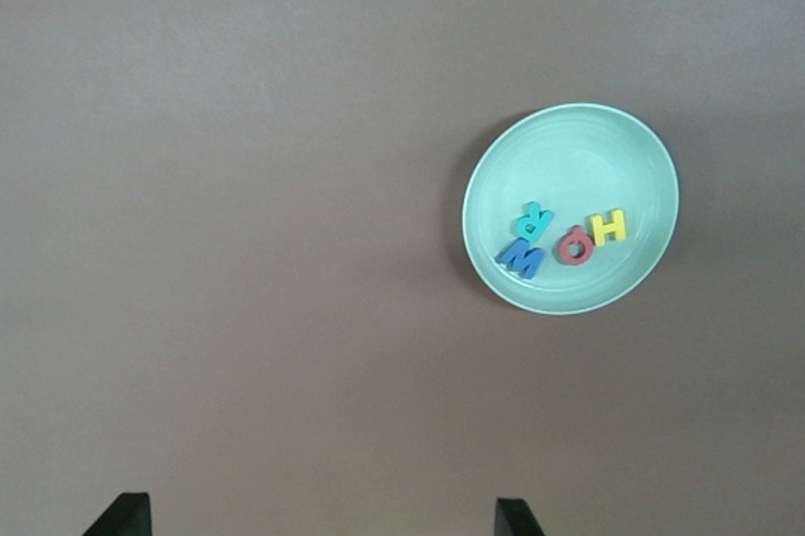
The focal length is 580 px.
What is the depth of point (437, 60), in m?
0.528
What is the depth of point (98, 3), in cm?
52.5
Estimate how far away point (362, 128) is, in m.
0.551
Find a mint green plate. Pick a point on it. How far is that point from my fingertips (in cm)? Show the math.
Where the fingertips would meet: at (324, 528), depth: about 16.4 cm
Mint green plate: at (584, 159), depth: about 54.5 cm
Ahead = object depth - fingertip depth = 54.5 - 16.4 = 38.1 cm
Right of the fingertips: about 22.1 cm
Down from the fingertips: about -20.2 cm
Total distance = sqrt(ahead^2 + right^2 + down^2) = sqrt(38.1^2 + 22.1^2 + (-20.2)^2) = 48.5 cm
